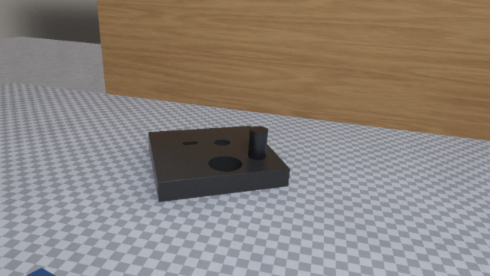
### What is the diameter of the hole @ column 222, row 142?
roughly 1.8 centimeters

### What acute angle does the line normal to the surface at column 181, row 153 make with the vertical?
roughly 0 deg

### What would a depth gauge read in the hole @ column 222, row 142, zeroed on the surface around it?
roughly 0.4 centimeters

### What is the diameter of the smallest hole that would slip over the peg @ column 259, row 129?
roughly 1.9 centimeters

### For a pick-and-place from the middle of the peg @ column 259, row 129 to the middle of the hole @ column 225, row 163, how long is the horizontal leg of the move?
roughly 3.9 centimeters

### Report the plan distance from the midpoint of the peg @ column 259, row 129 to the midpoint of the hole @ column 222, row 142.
roughly 5.0 centimeters

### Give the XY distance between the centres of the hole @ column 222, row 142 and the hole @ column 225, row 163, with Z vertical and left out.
roughly 5.3 centimeters

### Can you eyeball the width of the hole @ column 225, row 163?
roughly 3.4 centimeters

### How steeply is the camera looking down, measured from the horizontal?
roughly 23 deg

